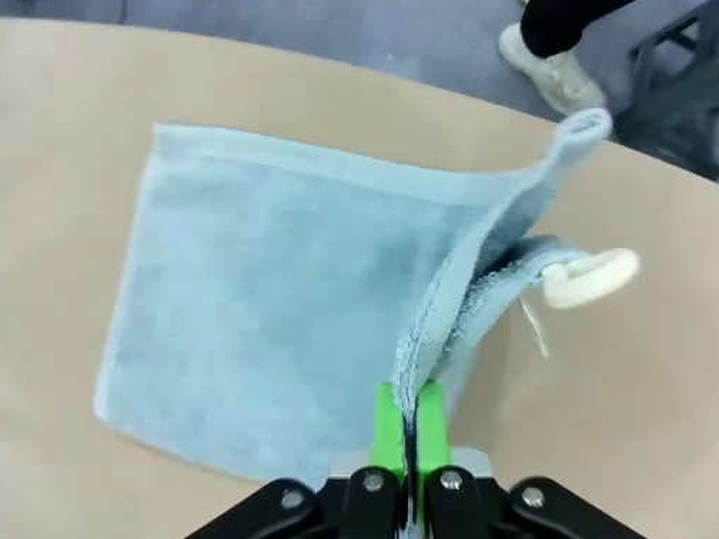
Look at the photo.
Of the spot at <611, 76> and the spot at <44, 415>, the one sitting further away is the spot at <611, 76>.
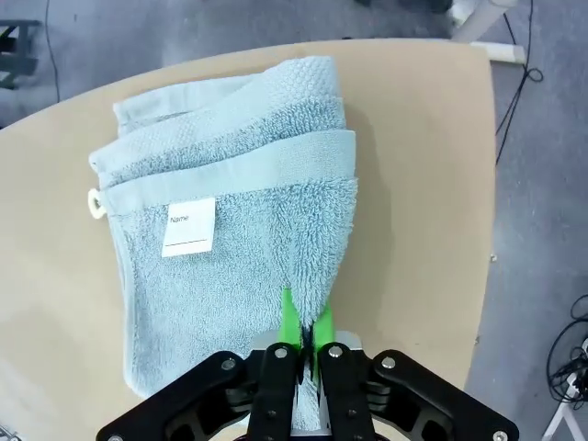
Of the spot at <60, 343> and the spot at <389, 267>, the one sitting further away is the spot at <60, 343>.
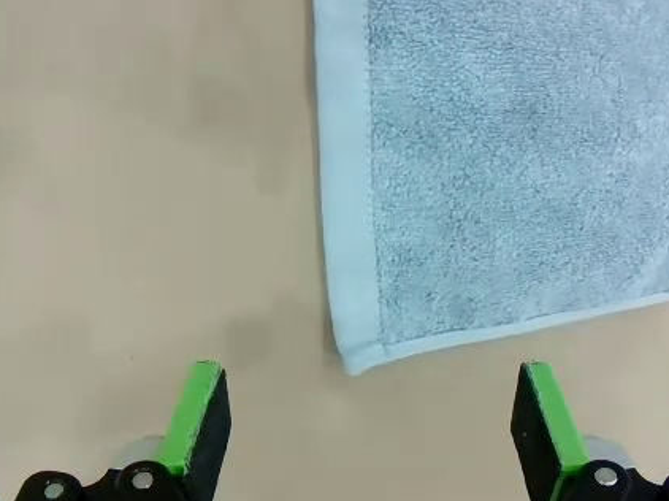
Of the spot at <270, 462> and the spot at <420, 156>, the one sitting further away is the spot at <270, 462>.
